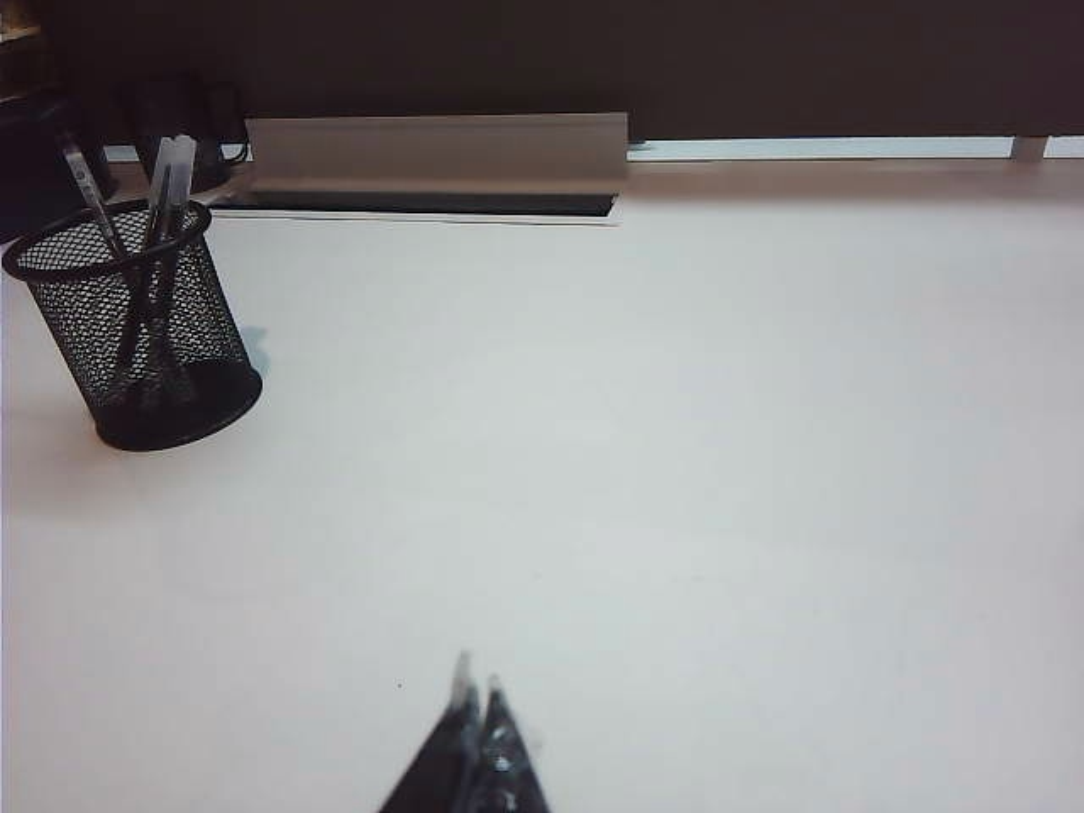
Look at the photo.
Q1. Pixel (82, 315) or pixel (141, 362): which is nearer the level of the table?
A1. pixel (141, 362)

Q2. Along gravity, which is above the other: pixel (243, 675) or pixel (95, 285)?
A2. pixel (95, 285)

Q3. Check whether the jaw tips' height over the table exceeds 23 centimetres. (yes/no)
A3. no

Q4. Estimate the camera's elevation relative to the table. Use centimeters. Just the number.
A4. 21.5

